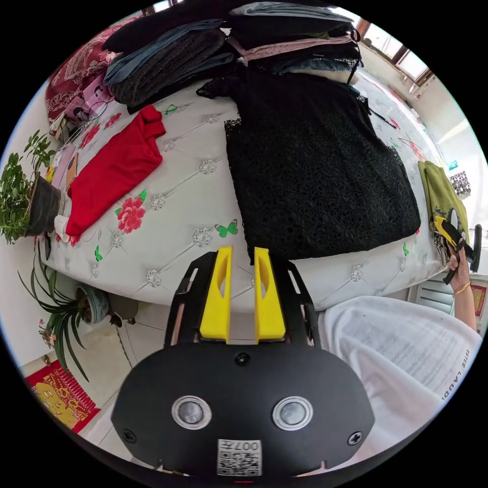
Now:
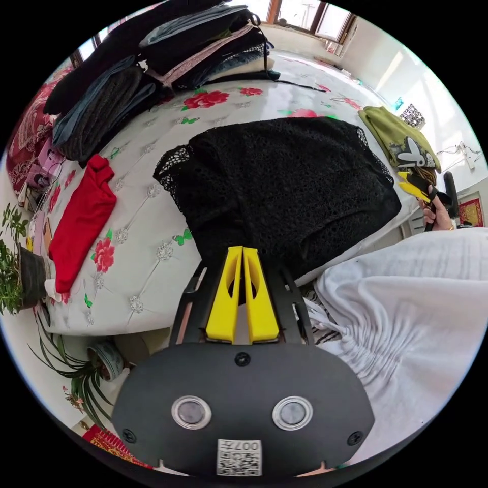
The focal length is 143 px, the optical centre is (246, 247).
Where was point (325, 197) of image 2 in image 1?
[369, 241]
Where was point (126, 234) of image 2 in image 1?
[163, 201]
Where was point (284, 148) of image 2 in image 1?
[352, 179]
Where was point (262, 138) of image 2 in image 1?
[336, 159]
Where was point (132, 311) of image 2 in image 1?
[146, 283]
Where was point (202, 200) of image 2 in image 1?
[262, 202]
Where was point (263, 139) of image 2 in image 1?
[336, 160]
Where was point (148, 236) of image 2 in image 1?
[188, 214]
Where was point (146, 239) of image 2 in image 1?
[185, 216]
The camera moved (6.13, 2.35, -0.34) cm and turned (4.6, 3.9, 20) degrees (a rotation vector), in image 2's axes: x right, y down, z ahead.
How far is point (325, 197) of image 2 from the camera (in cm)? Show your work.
Same point in image 1: (369, 241)
Lens distortion: too large to triangulate
Depth ≈ 24.4 cm
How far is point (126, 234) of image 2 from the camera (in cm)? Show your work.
Same point in image 1: (163, 201)
Lens distortion: too large to triangulate
Depth ≈ 24.7 cm
